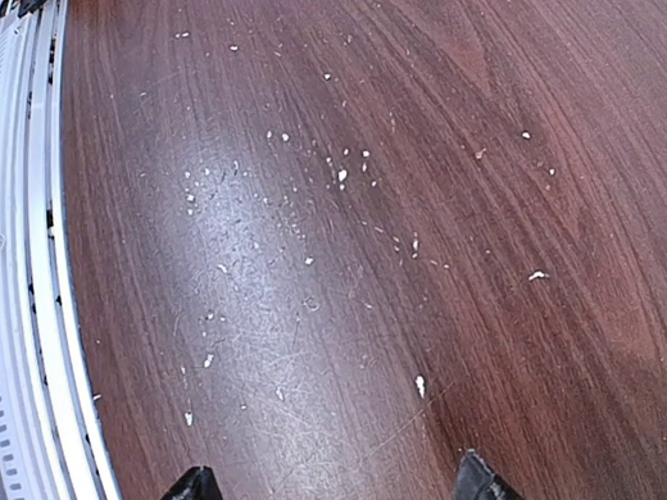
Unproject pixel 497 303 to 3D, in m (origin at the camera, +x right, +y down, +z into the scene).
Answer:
(0.069, 0.022, 0.175)

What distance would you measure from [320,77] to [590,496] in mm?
246

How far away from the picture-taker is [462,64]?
0.204m

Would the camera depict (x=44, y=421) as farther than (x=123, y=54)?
No

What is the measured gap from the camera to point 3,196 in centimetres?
28.9

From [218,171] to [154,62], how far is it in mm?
117

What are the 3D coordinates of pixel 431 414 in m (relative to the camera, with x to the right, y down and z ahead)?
(0.041, 0.069, 0.171)

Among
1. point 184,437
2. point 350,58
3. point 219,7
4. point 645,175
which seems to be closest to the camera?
point 645,175

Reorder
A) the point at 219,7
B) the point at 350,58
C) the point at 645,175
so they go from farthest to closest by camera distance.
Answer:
1. the point at 219,7
2. the point at 350,58
3. the point at 645,175

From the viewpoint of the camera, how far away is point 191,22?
0.269 m

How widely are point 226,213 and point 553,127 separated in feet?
0.555

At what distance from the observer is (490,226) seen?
183mm

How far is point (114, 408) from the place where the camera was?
0.215m

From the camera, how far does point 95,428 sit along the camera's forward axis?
21.6 centimetres

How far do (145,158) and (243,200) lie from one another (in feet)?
0.267

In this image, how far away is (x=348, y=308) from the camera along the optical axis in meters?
0.192

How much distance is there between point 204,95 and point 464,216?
0.554 ft

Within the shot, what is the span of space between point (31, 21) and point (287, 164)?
1.350 feet

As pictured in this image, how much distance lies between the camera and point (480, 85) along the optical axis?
19.9 centimetres

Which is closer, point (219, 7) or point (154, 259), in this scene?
point (154, 259)

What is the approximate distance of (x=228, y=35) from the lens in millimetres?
254

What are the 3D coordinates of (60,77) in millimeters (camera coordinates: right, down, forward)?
(-236, -151, 307)

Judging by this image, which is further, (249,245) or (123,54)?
(123,54)
